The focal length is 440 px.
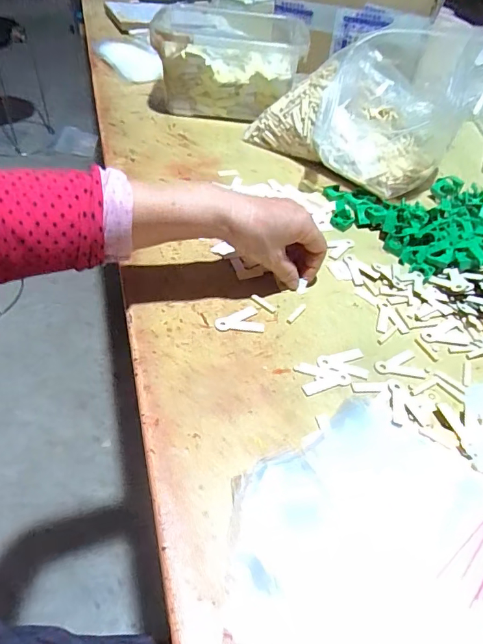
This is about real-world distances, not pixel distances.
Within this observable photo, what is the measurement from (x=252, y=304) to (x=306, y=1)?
704 millimetres

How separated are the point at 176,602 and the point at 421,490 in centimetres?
18.2

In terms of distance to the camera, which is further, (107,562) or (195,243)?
(107,562)

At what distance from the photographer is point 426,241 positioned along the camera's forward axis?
1.666 feet

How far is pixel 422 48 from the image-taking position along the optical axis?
0.779 metres

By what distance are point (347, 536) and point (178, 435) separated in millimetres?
138

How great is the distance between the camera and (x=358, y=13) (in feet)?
2.585

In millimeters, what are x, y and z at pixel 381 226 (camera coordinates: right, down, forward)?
(174, -118, 540)

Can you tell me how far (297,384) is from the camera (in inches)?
14.90

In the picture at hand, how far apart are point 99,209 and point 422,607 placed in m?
0.345

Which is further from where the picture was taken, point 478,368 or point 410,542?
point 478,368

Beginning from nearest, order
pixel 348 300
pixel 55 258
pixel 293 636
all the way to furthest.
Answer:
pixel 293 636, pixel 55 258, pixel 348 300

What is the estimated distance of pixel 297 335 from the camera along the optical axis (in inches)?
16.46

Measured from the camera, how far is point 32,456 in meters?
1.029

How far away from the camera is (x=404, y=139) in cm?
65.6

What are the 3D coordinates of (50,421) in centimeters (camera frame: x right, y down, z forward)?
(-47.7, 24.8, 109.1)

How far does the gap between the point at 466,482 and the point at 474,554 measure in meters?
0.054

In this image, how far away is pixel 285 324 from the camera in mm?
426

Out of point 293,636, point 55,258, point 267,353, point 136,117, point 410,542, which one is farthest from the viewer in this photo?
point 136,117

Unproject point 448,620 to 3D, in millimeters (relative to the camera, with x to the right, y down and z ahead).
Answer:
(123, 177, 258)

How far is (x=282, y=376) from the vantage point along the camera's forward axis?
15.12 inches

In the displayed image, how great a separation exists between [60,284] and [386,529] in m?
1.263

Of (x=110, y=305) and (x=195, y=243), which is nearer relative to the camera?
(x=195, y=243)
